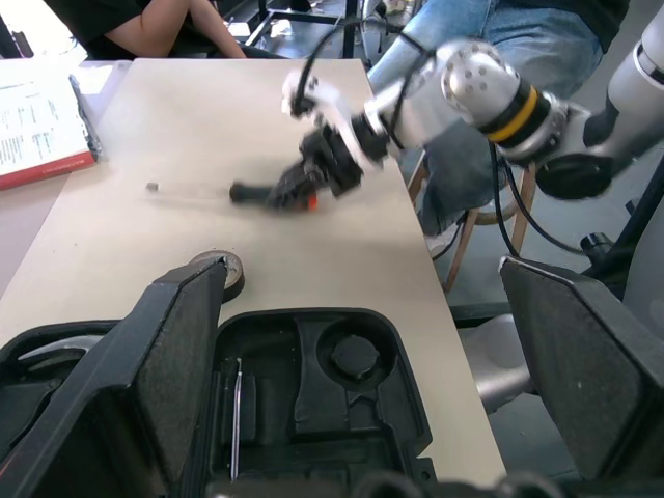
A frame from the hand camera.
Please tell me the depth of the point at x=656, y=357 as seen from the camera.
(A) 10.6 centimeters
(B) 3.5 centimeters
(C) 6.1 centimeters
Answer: (C) 6.1 centimeters
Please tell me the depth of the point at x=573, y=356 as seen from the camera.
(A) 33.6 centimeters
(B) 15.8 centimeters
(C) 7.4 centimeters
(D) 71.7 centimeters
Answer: (C) 7.4 centimeters
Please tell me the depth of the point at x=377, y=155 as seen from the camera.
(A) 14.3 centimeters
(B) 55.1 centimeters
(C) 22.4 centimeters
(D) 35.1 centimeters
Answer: (D) 35.1 centimeters
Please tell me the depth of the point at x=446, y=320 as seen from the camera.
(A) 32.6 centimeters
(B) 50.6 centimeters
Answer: (A) 32.6 centimeters
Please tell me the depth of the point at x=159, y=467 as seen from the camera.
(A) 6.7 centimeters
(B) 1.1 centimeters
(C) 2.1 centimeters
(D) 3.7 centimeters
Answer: (A) 6.7 centimeters
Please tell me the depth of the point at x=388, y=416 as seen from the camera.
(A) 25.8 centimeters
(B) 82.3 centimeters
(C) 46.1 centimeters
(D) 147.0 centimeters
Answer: (A) 25.8 centimeters
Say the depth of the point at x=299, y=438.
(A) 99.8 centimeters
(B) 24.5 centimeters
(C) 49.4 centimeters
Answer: (B) 24.5 centimeters
